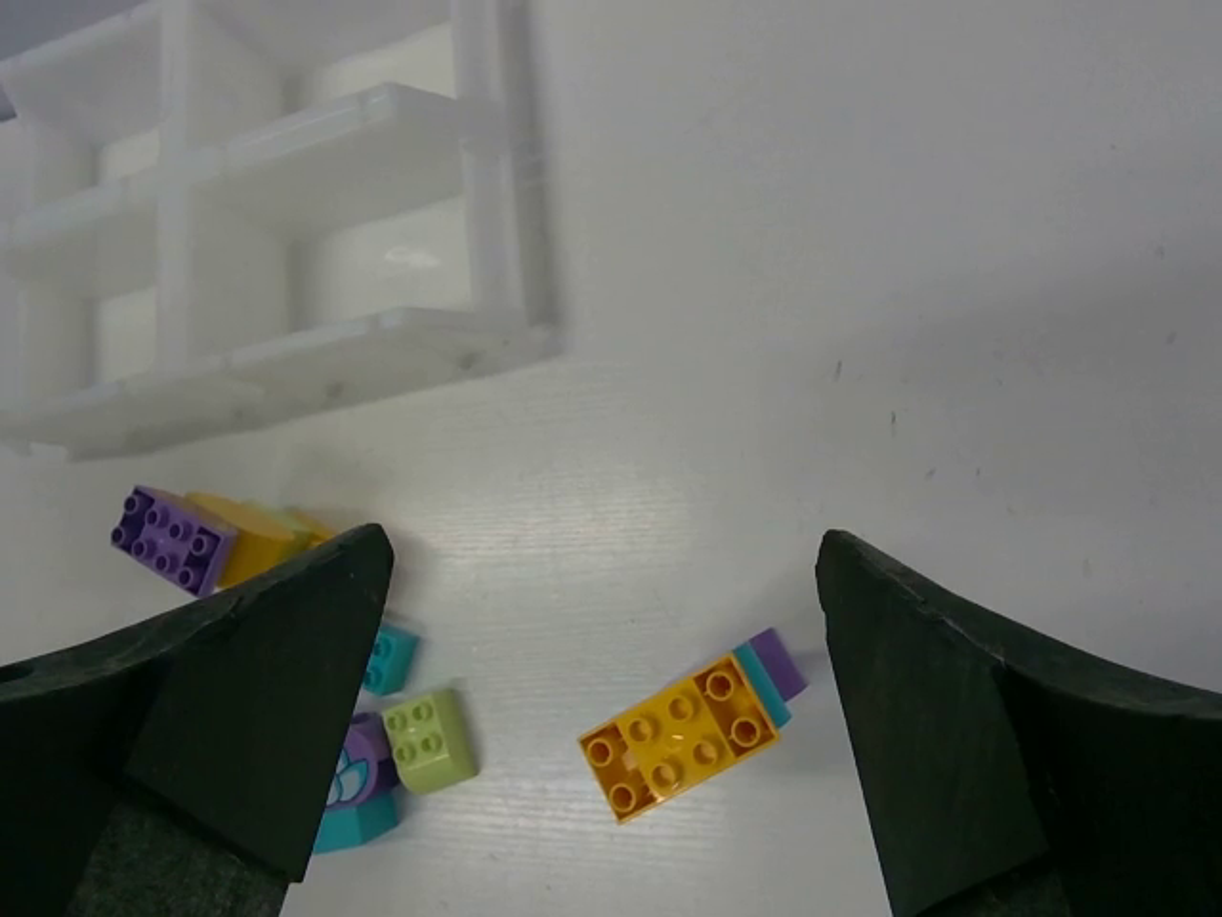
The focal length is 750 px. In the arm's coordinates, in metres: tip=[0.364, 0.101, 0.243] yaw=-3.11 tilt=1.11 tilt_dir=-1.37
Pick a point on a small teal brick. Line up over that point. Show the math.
Small teal brick: pixel (745, 654)
Going straight down, the gripper lands at: (767, 584)
Error right in the image ≈ 0.006 m (measured parallel to the ground, though from here the point appears left of the landing spot)
Error up in the image ≈ -0.027 m
Image right, in the arm's axes = (cos(yaw), sin(yaw)) = (cos(-3.11), sin(-3.11)) = (-1.000, -0.032)
Image up, in the arm's axes = (-sin(yaw), cos(yaw)) = (0.032, -1.000)
Move = error right * image right + error up * image up = 0.006 * (-1.000, -0.032) + (-0.027) * (0.032, -1.000) = (-0.007, 0.027) m
New position = tip + move = (0.364, 0.101) + (-0.007, 0.027) = (0.357, 0.128) m
Length of the move = sqrt((-0.007)^2 + 0.027^2) = 0.028 m
Lined up before the move (within 0.02 m)? 0.028 >= 0.02, so no
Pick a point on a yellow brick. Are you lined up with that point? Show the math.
Yellow brick: pixel (697, 726)
Going straight down, the gripper lands at: (767, 584)
Error right in the image ≈ -0.008 m
Error up in the image ≈ -0.051 m
Image right, in the arm's axes = (cos(yaw), sin(yaw)) = (cos(-3.11), sin(-3.11)) = (-1.000, -0.032)
Image up, in the arm's axes = (-sin(yaw), cos(yaw)) = (0.032, -1.000)
Move = error right * image right + error up * image up = -0.008 * (-1.000, -0.032) + (-0.051) * (0.032, -1.000) = (0.006, 0.051) m
New position = tip + move = (0.364, 0.101) + (0.006, 0.051) = (0.370, 0.152) m
Length of the move = sqrt(0.006^2 + 0.051^2) = 0.051 m
Lined up (within 0.02 m)? 0.051 >= 0.02, so no
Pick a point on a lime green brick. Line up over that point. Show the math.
Lime green brick: pixel (426, 726)
Going straight down, the gripper lands at: (767, 584)
Error right in the image ≈ -0.170 m
Error up in the image ≈ -0.072 m
Image right, in the arm's axes = (cos(yaw), sin(yaw)) = (cos(-3.11), sin(-3.11)) = (-1.000, -0.032)
Image up, in the arm's axes = (-sin(yaw), cos(yaw)) = (0.032, -1.000)
Move = error right * image right + error up * image up = -0.170 * (-1.000, -0.032) + (-0.072) * (0.032, -1.000) = (0.168, 0.077) m
New position = tip + move = (0.364, 0.101) + (0.168, 0.077) = (0.532, 0.178) m
Length of the move = sqrt(0.168^2 + 0.077^2) = 0.185 m
Lined up before the move (within 0.02 m)? 0.185 >= 0.02, so no
